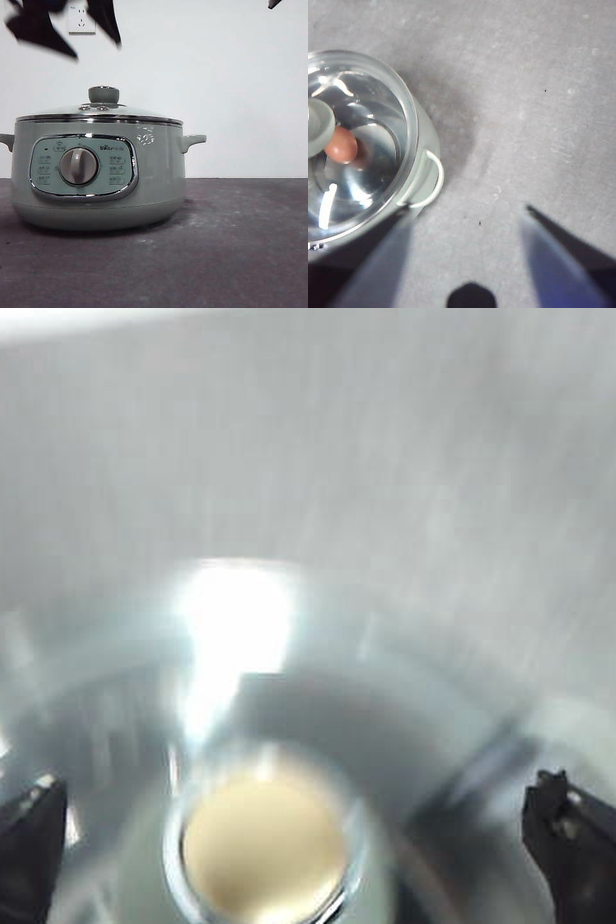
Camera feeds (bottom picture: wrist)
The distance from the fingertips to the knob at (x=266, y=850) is 0.054 meters.
